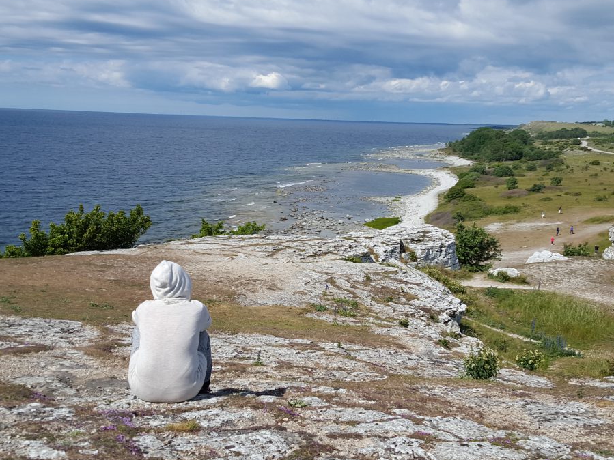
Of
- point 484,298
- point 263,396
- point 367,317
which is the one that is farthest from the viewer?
point 484,298

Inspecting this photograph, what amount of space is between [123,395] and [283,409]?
344 cm

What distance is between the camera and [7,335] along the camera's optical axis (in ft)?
51.7

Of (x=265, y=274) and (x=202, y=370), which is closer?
(x=202, y=370)

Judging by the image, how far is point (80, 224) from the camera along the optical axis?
46.7m

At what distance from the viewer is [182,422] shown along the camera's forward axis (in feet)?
31.5

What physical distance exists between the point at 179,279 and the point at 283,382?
519 cm

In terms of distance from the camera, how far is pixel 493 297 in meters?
39.5

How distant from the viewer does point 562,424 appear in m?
11.2

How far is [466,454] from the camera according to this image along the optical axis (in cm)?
913

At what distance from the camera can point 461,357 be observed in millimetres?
21757

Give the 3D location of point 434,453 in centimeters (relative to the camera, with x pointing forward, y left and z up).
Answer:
(906, -230, -403)

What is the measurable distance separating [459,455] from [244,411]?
13.8ft

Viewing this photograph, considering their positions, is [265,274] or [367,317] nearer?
[367,317]

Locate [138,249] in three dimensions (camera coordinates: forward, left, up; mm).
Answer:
(38832, 12759, -1470)

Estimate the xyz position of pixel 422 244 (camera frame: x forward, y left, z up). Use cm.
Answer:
(4681, -1091, -139)

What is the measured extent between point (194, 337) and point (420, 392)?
6.78m

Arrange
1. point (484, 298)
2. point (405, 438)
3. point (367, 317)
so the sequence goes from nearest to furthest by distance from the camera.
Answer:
point (405, 438)
point (367, 317)
point (484, 298)

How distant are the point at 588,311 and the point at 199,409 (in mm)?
33457

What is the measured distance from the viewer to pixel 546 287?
1642 inches

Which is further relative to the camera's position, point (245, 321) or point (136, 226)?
point (136, 226)

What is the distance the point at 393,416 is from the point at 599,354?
78.2ft

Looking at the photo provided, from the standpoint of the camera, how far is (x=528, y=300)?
37.8 meters
